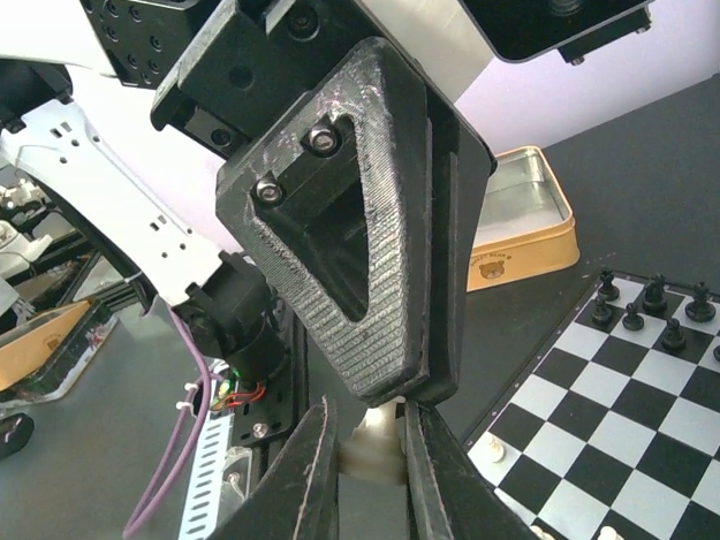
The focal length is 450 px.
farther target (the shiny metal tin @ column 518, row 213, the point at column 311, row 463) = the shiny metal tin @ column 518, row 213
more remote of the point at column 216, row 21 and the point at column 99, row 496 = the point at column 99, row 496
distance camera to the point at column 634, row 38 = 67.0 cm
the point at column 574, row 205 z distance from camera = 54.1 cm
true distance the point at column 630, row 341 to the shiny metal tin @ column 518, row 213 = 25.2 cm
